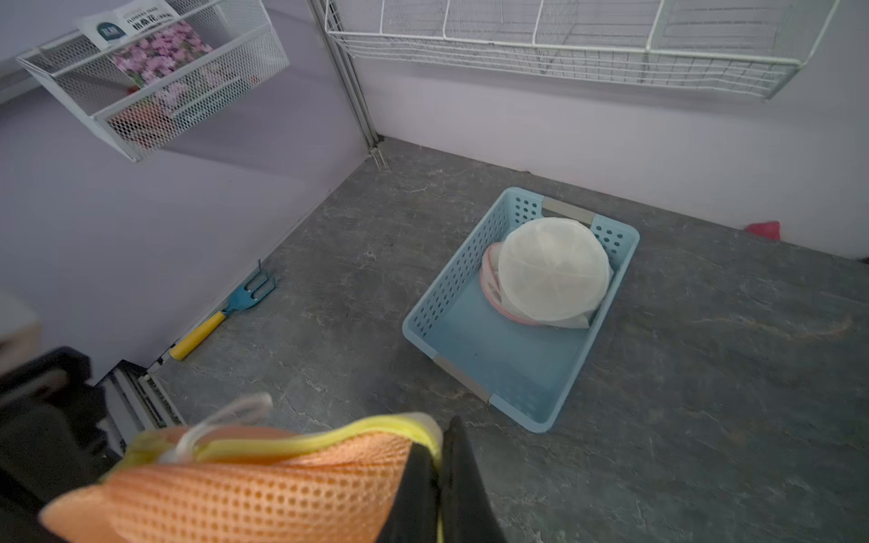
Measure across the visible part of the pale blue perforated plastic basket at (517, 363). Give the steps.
Actual size ≈ 29.9 cm
Opposite edges: (470, 389), (564, 203)
Size in pixels = √((564 - 470)² + (389 - 203)²) = 208 px
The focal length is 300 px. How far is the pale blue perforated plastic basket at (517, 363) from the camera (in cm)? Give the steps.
Depth = focal length · actual size / size in pixels = 300 · 29.9 / 208 = 43.1 cm
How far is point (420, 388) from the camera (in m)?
0.444
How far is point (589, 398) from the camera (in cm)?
39.6
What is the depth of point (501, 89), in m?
0.555
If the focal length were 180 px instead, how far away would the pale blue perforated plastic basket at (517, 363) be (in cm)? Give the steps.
Depth = focal length · actual size / size in pixels = 180 · 29.9 / 208 = 25.9 cm
